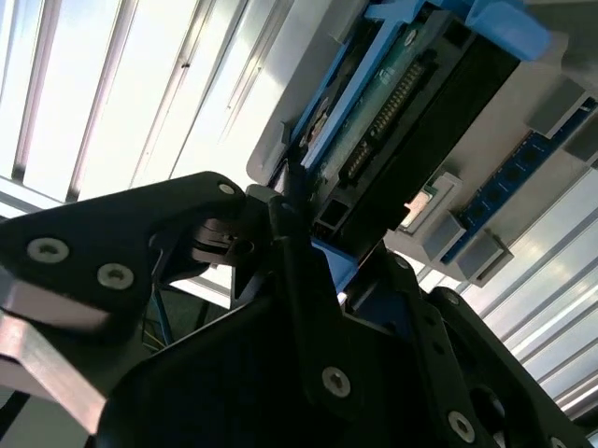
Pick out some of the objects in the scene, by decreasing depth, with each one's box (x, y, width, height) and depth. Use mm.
1. blue plastic bracket: [302, 0, 122, 172]; 127 mm
2. blue plastic bracket: [312, 238, 47, 55]; 120 mm
3. blue plastic bracket: [465, 0, 85, 61]; 81 mm

